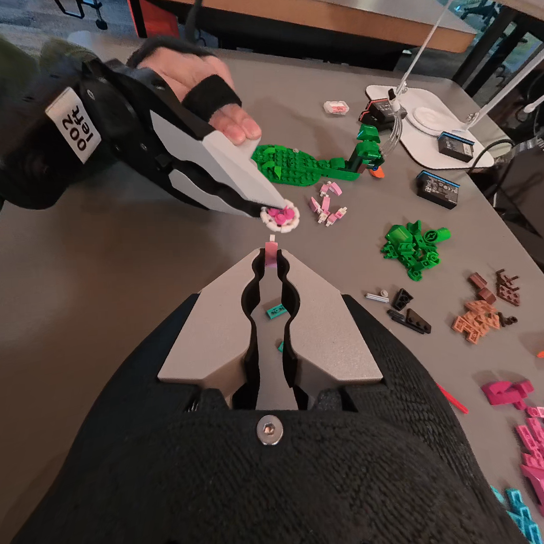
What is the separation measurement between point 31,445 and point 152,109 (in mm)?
219

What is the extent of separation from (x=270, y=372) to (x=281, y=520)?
0.148 meters

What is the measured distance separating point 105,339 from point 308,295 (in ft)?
0.542

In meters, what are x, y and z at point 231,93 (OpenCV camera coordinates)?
(-0.028, -0.121, 0.154)

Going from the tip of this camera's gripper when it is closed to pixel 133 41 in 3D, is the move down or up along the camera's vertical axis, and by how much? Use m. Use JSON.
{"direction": "up", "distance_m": 0.353}

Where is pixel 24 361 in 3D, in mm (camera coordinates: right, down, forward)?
(-170, 62, 157)

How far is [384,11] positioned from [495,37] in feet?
0.790

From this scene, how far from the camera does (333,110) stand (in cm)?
36.0

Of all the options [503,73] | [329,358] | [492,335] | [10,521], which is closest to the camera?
[329,358]

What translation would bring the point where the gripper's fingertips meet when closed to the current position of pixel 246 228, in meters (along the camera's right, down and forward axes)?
(-0.026, -0.033, 0.088)

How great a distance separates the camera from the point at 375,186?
0.307 metres

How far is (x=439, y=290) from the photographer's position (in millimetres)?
248

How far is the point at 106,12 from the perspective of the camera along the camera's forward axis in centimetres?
180.1

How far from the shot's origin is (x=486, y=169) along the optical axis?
413 millimetres

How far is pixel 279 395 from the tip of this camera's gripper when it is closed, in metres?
0.112

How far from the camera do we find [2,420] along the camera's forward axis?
142 mm

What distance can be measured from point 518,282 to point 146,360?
390mm

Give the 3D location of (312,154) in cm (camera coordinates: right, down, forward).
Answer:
(5.6, -16.2, 31.5)

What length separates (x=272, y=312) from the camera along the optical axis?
201 mm

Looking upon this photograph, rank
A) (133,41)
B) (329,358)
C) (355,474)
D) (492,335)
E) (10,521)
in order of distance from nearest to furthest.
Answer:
(355,474) → (329,358) → (10,521) → (492,335) → (133,41)

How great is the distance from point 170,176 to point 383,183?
0.888ft

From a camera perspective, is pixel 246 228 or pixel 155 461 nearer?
pixel 155 461

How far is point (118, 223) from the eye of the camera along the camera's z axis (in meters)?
0.218

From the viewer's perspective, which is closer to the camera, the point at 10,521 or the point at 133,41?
the point at 10,521

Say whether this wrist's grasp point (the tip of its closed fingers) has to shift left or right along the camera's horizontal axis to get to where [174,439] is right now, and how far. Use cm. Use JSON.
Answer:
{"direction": "left", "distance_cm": 2.0}

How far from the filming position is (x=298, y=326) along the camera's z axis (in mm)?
81

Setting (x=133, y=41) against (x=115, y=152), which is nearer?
(x=115, y=152)
